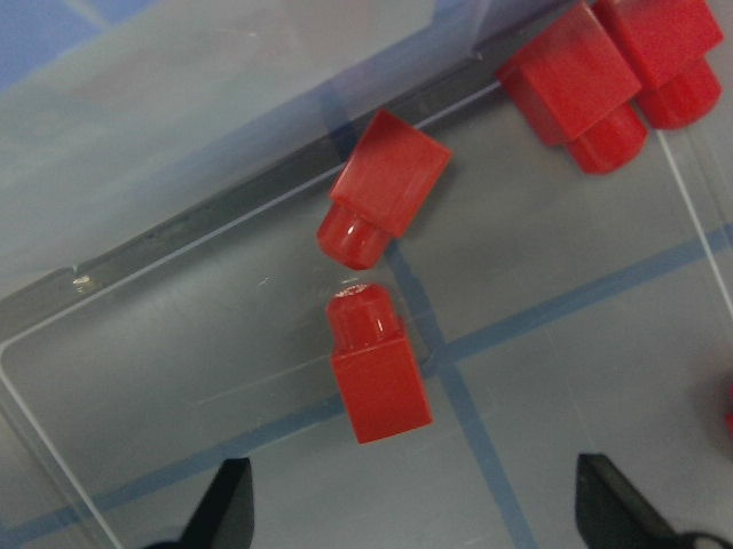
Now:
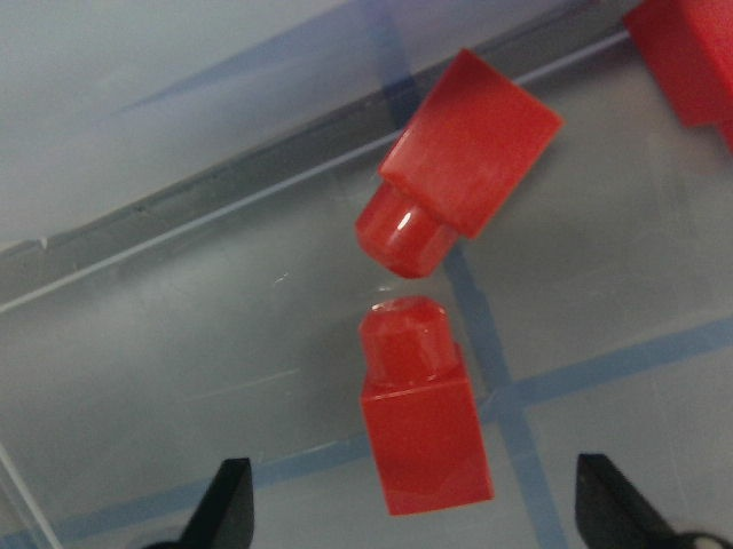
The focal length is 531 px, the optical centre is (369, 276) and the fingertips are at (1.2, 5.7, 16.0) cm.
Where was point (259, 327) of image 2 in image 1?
[251, 319]
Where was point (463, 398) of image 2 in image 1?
[403, 351]
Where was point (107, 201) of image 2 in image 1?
[126, 233]
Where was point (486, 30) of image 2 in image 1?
[402, 85]
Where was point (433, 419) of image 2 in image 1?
[384, 368]
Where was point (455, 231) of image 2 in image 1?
[387, 233]
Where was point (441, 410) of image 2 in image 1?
[388, 361]
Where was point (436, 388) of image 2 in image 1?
[384, 346]
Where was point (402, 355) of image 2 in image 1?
[358, 325]
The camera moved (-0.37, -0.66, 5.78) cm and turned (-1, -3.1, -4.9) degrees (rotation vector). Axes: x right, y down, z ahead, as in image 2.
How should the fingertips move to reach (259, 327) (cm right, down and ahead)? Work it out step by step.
Same point in image 1: (251, 319)
Lens distortion: small
Without the rotation = (251, 319) rotated by (1, 3.1, 4.9) degrees = (278, 300)
Disparity in y = 300 - 327 = -27 px
Pixels from centre = 300 - 276 = 24 px
Depth = (focal length * move down - pixels from centre * move ahead) / disparity = (531 * (-0.66) - 24 * 5.78) / (-27) = (-350.46 - 138.72) / (-27) = -489.18 / (-27) = 18.1 cm
Right of the camera = (x - centre x) * depth / focal length = (259 - 369) * 18.1 / 531 = -3.7 cm
Down from the camera = (y - centre y) * depth / focal length = (327 - 276) * 18.1 / 531 = 1.7 cm
Offset = (right, down, depth) - fingertips = (-3.7, 1.7, 18.1) - (1.2, 5.7, 16.0) = (-4.9, -4.0, 2.1) cm
Between the fingers? no
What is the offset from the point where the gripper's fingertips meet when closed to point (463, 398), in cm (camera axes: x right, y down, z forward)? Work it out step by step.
Same point in image 1: (403, 351)
Lens distortion: small
Without the rotation = (403, 351) rotated by (1, 3.1, 4.9) degrees = (426, 346)
Disparity in y = 346 - 398 = -52 px
Pixels from centre = 346 - 276 = 70 px
Depth = (focal length * move down - pixels from centre * move ahead) / disparity = (531 * (-0.66) - 70 * 5.78) / (-52) = (-350.46 - 404.6) / (-52) = -755.06 / (-52) = 14.5 cm
Right of the camera = (x - centre x) * depth / focal length = (463 - 369) * 14.5 / 531 = 2.6 cm
Down from the camera = (y - centre y) * depth / focal length = (398 - 276) * 14.5 / 531 = 3.3 cm
Offset = (right, down, depth) - fingertips = (2.6, 3.3, 14.5) - (1.2, 5.7, 16.0) = (1.4, -2.4, -1.5) cm
Between the fingers? no
